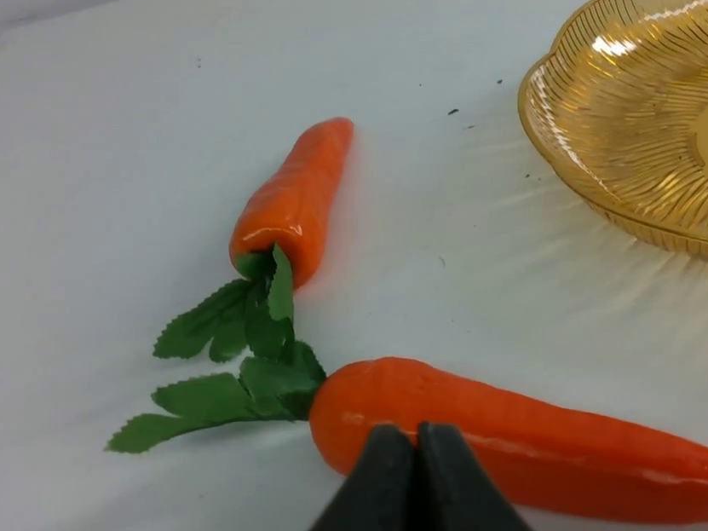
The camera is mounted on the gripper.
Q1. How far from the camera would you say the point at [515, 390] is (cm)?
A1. 27.6 cm.

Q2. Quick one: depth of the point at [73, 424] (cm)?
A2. 31.4 cm.

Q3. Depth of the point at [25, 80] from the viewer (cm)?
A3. 60.0 cm.

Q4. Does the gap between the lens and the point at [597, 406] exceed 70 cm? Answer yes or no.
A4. No.

